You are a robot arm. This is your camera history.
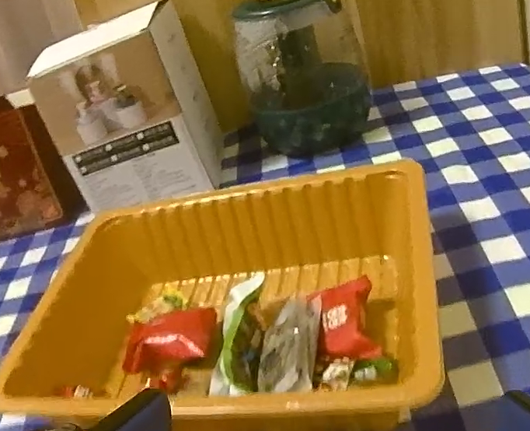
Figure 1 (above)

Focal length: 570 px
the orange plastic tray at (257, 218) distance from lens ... 445 mm
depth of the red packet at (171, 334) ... 387 mm
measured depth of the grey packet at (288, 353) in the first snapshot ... 327 mm
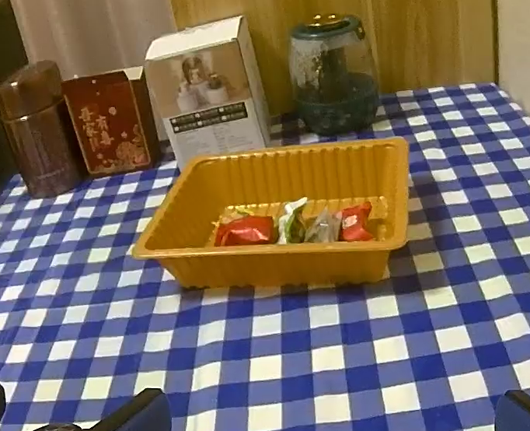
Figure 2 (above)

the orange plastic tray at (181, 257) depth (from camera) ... 563 mm
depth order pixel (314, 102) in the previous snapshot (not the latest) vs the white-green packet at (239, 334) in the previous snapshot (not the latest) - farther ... pixel (314, 102) in the previous snapshot (not the latest)
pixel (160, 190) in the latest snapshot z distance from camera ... 832 mm
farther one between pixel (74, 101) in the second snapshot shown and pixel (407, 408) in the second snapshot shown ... pixel (74, 101) in the second snapshot shown
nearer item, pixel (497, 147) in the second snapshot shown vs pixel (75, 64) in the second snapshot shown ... pixel (497, 147) in the second snapshot shown
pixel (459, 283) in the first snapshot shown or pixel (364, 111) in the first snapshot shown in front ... pixel (459, 283) in the first snapshot shown
